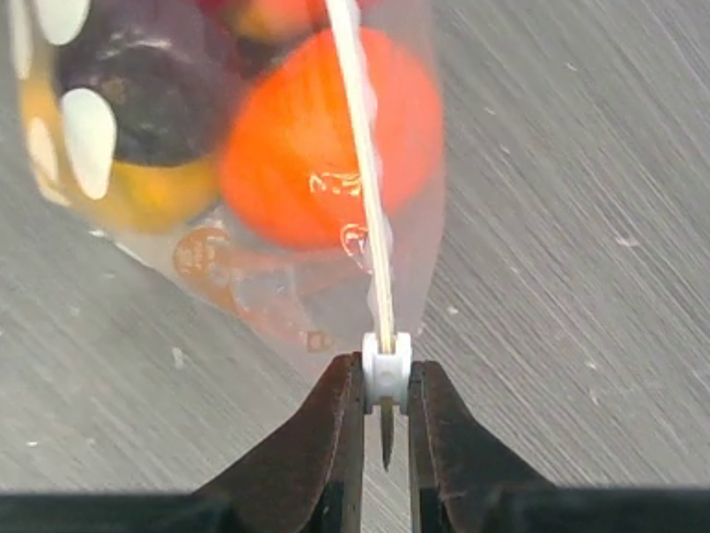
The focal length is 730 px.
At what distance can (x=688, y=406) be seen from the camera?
405mm

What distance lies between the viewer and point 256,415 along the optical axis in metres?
0.344

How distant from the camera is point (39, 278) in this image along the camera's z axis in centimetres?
32.5

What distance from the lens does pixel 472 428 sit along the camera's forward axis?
0.334 ft

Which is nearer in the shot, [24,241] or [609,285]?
[24,241]

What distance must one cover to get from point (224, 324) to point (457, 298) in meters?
0.118

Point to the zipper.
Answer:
[344, 54]

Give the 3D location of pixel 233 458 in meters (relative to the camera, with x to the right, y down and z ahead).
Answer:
(-0.056, 0.089, 0.340)

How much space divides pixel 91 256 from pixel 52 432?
0.079m

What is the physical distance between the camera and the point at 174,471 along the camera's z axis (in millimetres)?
333

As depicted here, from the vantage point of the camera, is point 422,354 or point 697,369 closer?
point 422,354

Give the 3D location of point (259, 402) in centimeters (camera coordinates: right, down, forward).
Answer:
(-4.4, 6.4, 34.5)

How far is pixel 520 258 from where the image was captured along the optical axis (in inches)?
15.12

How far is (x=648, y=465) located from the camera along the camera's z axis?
0.396m

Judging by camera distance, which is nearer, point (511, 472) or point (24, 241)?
point (511, 472)

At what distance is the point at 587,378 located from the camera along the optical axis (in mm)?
390

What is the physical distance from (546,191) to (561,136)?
1.29 inches

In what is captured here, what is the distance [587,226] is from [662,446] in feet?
0.435
